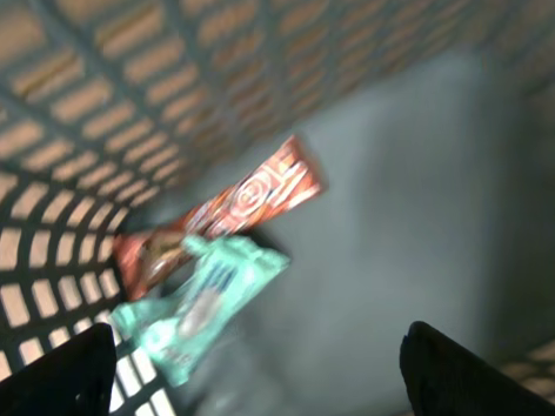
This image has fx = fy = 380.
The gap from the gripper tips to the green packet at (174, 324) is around 19.1 cm.
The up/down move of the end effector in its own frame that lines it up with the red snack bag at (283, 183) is 4.0 cm down.
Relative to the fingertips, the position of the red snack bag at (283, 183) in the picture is higher.
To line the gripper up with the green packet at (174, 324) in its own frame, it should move 5.9 cm left and 12.1 cm down.
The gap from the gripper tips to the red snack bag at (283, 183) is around 20.7 cm.
